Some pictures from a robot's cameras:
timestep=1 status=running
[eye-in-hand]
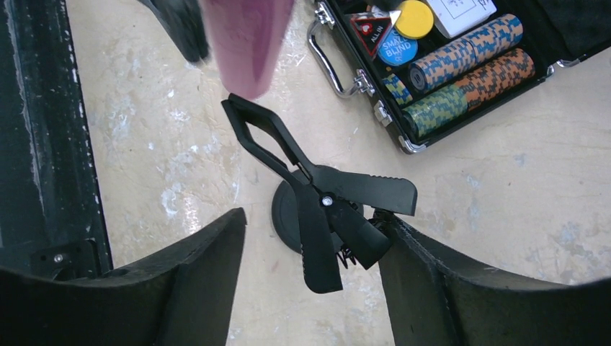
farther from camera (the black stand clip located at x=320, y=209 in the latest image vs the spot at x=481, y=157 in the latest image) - The spot at x=481, y=157 in the latest image
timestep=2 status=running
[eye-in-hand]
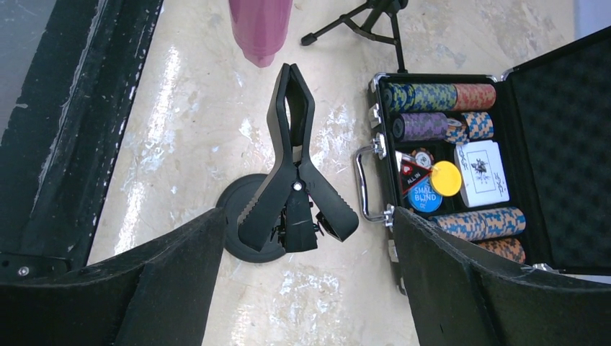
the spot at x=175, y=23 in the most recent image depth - 0.414 m
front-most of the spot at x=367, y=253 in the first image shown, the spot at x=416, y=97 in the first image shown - The spot at x=367, y=253 in the first image shown
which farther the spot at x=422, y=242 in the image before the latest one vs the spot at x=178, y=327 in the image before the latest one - The spot at x=422, y=242 in the image before the latest one
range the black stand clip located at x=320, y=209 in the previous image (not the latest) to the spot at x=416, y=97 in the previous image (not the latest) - 0.282 m
